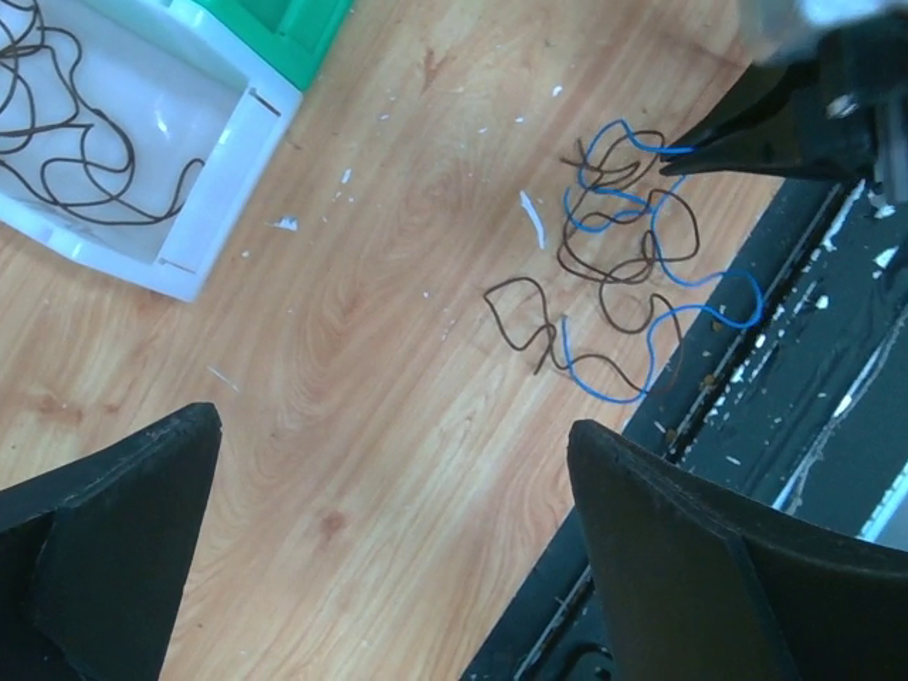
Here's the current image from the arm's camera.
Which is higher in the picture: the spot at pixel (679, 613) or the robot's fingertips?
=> the robot's fingertips
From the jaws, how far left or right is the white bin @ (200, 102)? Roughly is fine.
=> 11 centimeters left
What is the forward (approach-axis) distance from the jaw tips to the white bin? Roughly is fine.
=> 23 centimeters
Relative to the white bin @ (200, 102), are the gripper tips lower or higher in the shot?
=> lower
